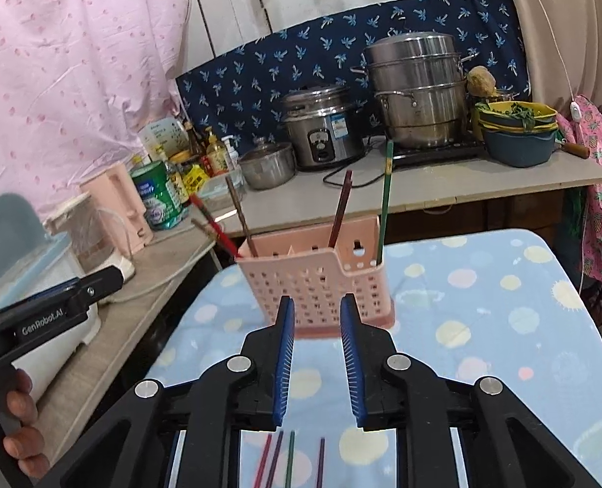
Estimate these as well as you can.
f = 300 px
- camera to the point at x=537, y=396 distance pls
Give it in inches. Leave out the unit.
= 8.7
- The point at x=74, y=81 from the point at x=154, y=202, distance in inches? Leave out the unit.
= 19.7
- Quick one: depth of the point at x=74, y=81 in inches? Leave out the unit.
= 25.4
- Which has the larger distance to the camera, the point at x=214, y=290 or the point at x=94, y=71?
= point at x=94, y=71
- Compute the depth of the point at x=269, y=415 in camera coordinates. Give it in inches. Leave out the unit.
= 2.6
- Which has the larger distance to the camera, the point at x=154, y=202 or the point at x=549, y=354?
= point at x=154, y=202
